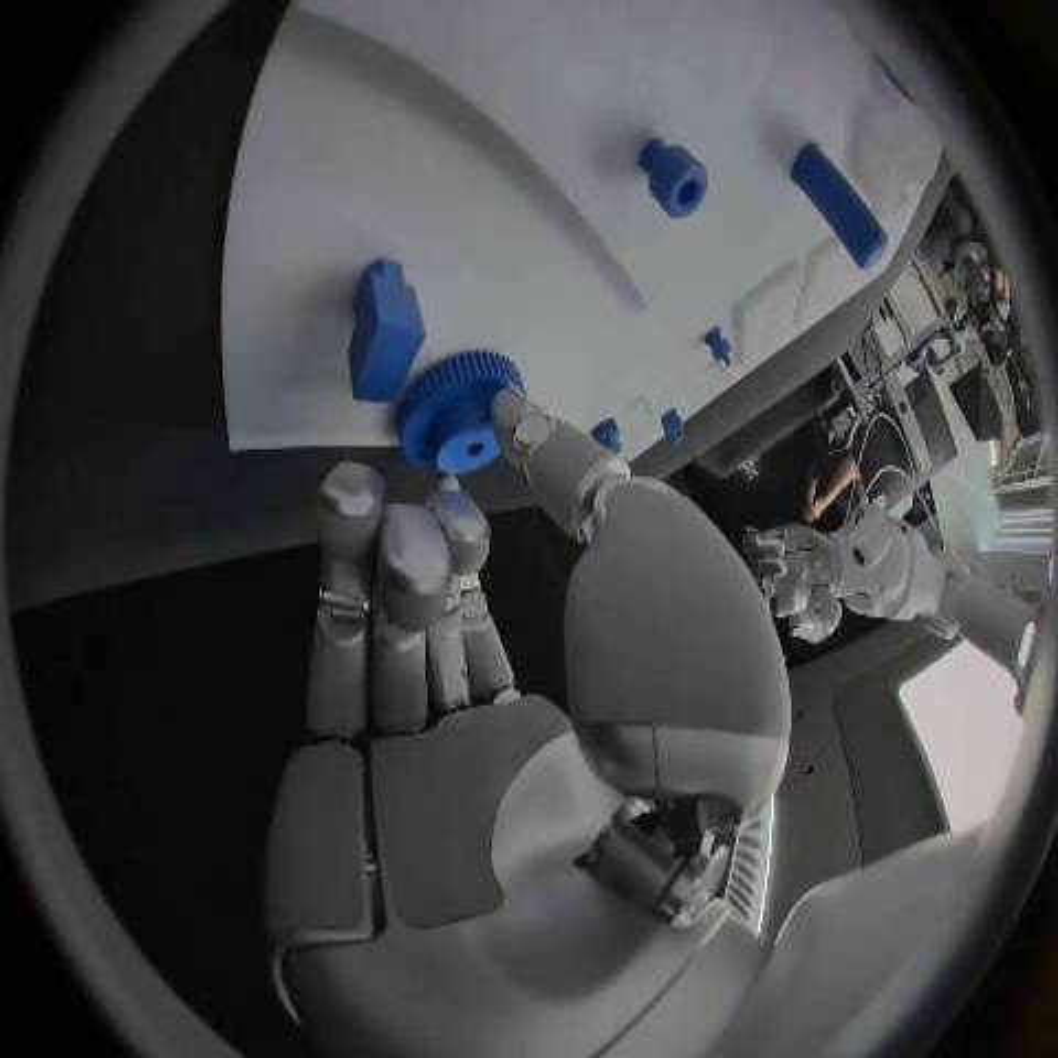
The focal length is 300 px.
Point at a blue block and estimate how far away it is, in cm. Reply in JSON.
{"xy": [386, 320], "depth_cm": 5.6}
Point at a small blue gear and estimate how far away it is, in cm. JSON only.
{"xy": [446, 417], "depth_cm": 11.4}
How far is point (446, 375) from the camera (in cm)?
10.3
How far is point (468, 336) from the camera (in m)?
0.101
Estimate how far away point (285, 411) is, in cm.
8.5
